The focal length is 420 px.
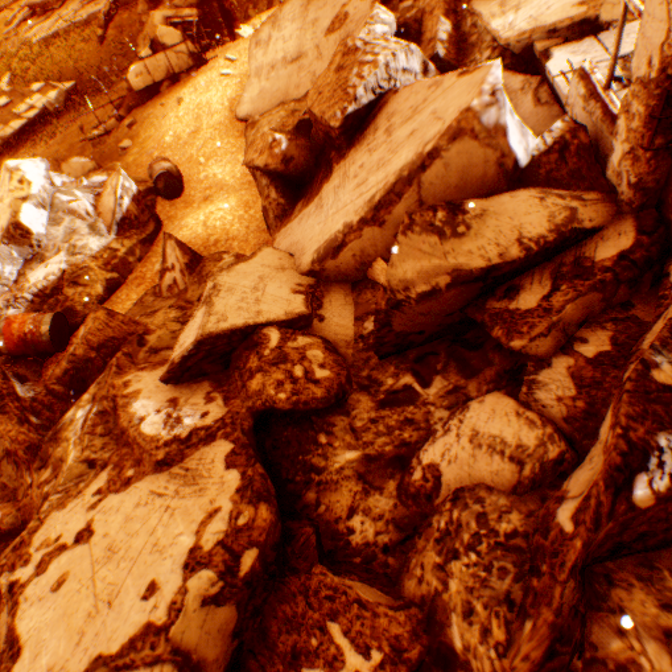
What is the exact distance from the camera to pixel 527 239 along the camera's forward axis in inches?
122

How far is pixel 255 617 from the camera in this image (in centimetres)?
260

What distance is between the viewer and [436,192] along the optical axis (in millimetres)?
3664

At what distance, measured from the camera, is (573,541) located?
1758 millimetres

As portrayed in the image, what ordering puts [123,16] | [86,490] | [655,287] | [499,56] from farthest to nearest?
[123,16]
[499,56]
[86,490]
[655,287]

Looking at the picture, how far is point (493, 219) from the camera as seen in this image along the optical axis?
10.3 ft

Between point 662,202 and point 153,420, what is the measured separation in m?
4.14

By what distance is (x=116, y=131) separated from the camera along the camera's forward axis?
10346 millimetres

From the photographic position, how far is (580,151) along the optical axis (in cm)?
363

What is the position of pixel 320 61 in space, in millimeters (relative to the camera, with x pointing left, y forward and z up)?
(288, 7172, 4832)

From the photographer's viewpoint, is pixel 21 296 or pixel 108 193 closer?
pixel 21 296

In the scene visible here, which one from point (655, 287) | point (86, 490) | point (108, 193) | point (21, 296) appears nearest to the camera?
point (655, 287)

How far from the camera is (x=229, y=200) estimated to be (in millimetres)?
7138

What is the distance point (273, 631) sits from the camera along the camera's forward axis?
2620 mm

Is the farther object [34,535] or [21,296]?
[21,296]

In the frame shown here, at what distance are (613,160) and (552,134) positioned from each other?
2.39 ft

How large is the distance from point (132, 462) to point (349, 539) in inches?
71.6

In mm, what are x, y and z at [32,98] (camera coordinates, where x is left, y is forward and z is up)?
(10744, 13970, 8415)

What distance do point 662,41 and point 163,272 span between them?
217 inches

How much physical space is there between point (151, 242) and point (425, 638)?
20.7 feet

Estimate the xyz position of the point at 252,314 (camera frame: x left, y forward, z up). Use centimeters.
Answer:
(81, 401, 21)

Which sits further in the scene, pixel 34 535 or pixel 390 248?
pixel 390 248

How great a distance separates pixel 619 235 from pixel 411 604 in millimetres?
2822
